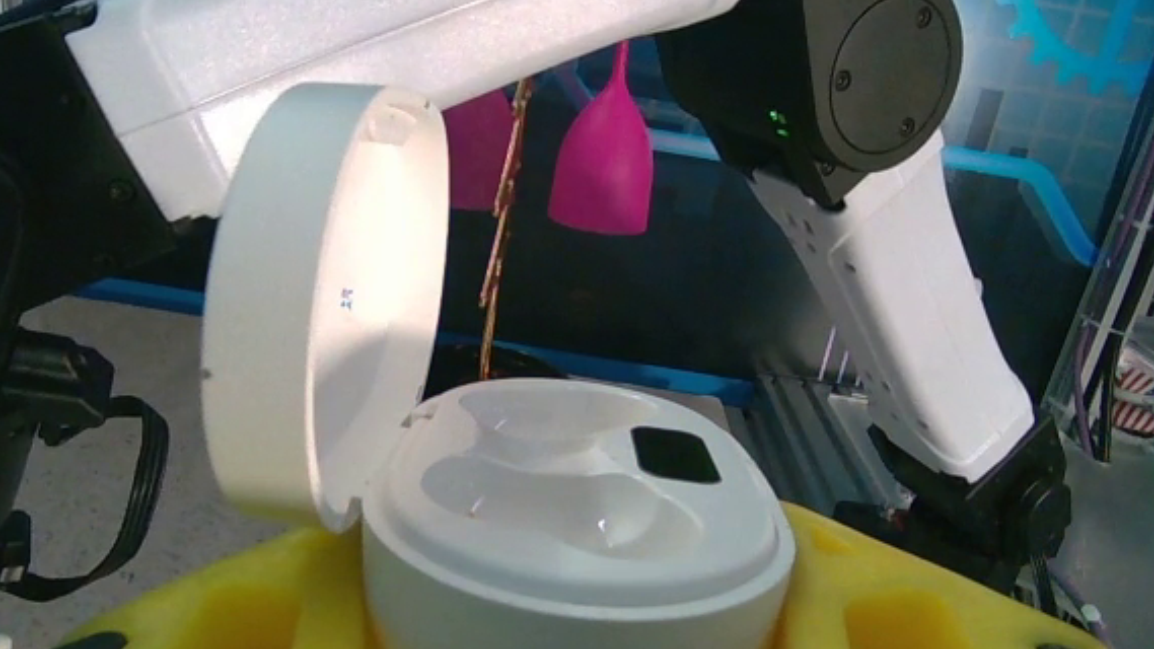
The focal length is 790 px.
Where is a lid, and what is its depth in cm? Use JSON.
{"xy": [335, 408], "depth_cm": 7.8}
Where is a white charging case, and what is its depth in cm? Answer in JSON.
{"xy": [579, 546], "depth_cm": 6.7}
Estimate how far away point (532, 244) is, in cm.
73.2
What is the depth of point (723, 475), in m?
0.081
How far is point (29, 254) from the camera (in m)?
0.173
